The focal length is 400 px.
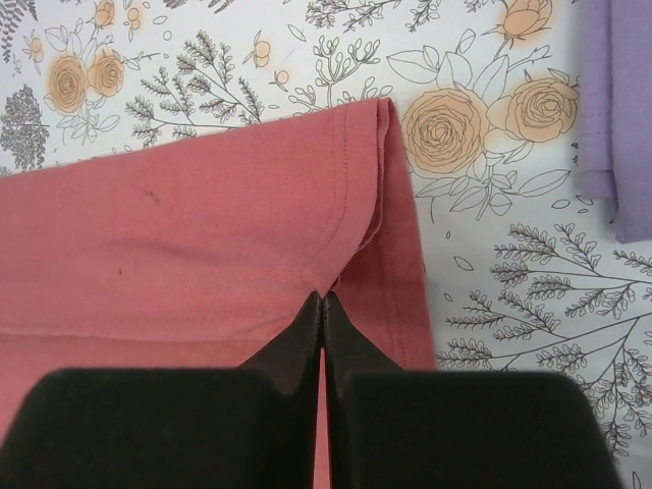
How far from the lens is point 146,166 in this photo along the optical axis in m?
0.249

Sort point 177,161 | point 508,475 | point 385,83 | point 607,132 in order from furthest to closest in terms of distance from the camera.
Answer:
1. point 177,161
2. point 385,83
3. point 607,132
4. point 508,475

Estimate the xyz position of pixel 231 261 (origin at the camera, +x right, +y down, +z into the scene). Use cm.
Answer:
(-5.1, 0.7, 21.8)

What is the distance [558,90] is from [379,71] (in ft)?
0.257

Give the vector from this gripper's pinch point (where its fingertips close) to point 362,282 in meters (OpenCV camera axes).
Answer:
(0.019, -0.003, 0.048)

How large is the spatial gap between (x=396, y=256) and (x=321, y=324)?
8.8 cm

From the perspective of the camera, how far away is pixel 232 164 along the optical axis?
0.728ft

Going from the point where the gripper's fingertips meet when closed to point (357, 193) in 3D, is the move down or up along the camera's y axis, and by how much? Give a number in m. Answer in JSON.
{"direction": "up", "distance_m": 0.046}

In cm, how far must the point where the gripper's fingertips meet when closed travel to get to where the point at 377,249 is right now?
5.5

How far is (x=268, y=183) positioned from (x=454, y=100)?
3.95 inches

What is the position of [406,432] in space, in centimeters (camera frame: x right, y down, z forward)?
(0.6, 1.4, 3.1)

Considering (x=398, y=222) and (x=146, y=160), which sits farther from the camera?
(x=146, y=160)

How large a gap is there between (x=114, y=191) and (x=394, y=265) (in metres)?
0.190

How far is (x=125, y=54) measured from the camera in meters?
0.255

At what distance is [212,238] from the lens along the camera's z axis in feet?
0.746

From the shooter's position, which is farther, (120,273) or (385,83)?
(120,273)

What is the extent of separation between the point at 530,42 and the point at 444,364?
0.147m

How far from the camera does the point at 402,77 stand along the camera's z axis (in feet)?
0.615

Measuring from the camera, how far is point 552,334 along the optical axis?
17.2 cm

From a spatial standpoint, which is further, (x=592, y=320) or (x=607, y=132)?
(x=592, y=320)

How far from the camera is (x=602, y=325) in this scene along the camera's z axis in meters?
0.165

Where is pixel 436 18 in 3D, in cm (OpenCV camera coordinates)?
(5.0, -10.4, 17.9)

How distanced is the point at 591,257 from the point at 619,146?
4.8 cm

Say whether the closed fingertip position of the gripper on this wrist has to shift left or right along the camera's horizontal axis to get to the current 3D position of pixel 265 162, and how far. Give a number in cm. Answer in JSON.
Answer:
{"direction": "left", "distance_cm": 3.1}

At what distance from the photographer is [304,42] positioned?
205 mm

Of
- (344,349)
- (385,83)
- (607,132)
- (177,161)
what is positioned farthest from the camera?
(177,161)

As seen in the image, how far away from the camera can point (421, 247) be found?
0.191 meters
